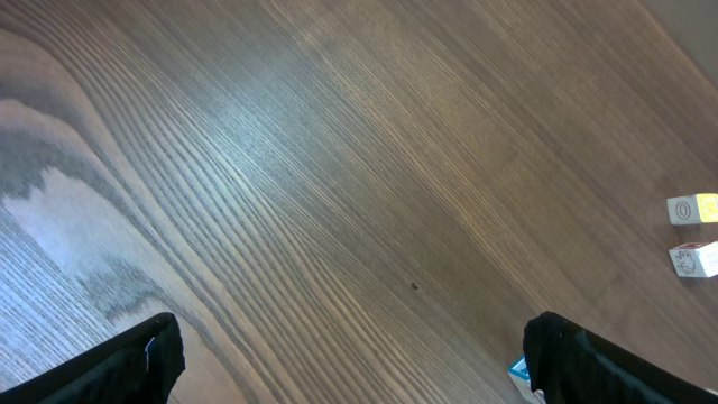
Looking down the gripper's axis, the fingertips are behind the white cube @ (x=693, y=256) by 236 millimetres.
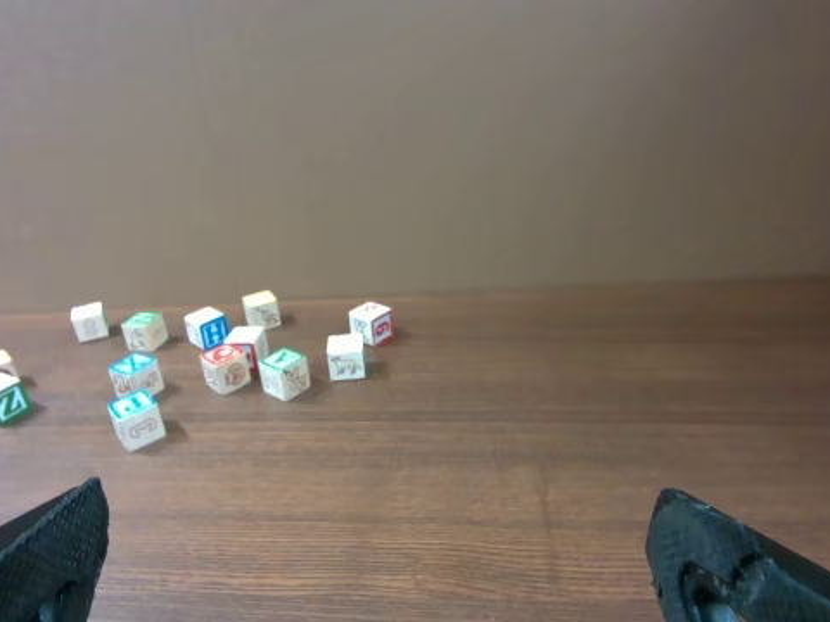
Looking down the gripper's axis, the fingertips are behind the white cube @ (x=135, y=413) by 268 millimetres.
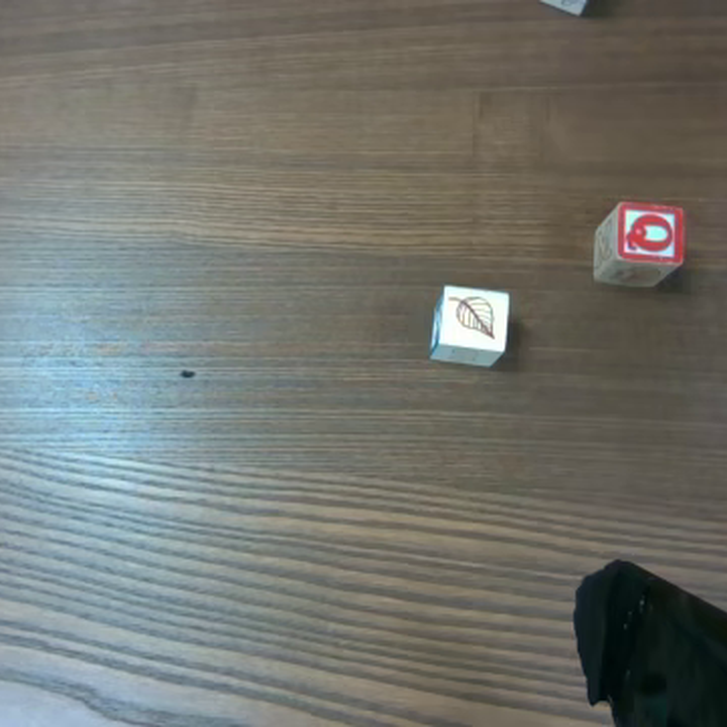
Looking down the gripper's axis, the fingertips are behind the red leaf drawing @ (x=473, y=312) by 213 millimetres.
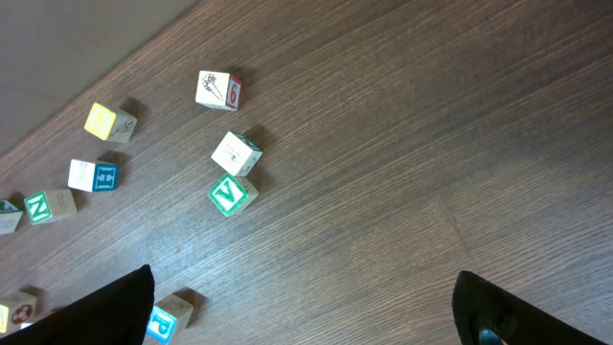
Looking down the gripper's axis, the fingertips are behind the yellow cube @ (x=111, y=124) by 223 millimetres.
